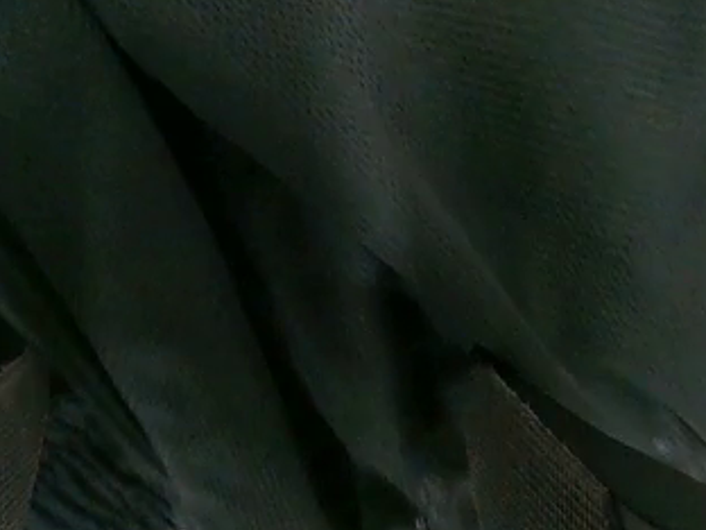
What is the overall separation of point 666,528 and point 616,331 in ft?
0.265

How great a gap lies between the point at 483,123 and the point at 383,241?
2.4 centimetres

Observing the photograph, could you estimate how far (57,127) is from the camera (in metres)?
0.129

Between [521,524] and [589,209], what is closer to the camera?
[521,524]

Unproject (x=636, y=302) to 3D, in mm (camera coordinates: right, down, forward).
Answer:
(48, 6, 156)

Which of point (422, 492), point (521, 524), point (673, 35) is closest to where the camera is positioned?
point (521, 524)

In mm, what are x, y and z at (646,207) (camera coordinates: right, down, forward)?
(48, -10, 150)

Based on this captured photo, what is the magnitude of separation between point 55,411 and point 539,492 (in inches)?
3.64

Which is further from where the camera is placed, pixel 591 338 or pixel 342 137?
pixel 591 338

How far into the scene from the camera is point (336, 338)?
15.3 centimetres

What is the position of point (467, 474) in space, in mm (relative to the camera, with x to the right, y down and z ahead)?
(20, 37, 161)

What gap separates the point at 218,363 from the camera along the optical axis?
0.149 m

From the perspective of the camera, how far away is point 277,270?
0.151 meters

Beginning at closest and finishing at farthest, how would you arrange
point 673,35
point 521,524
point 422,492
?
point 521,524
point 673,35
point 422,492

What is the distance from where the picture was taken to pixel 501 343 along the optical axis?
0.511ft

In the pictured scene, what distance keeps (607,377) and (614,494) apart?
75mm

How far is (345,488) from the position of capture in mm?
170

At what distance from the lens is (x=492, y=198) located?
5.80 inches

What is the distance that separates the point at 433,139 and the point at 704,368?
6.7 centimetres

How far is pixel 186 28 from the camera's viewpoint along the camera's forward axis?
12.2 cm

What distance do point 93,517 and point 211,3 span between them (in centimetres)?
10.5

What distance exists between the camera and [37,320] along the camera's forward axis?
14.2 centimetres

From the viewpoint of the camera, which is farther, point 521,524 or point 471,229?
point 471,229
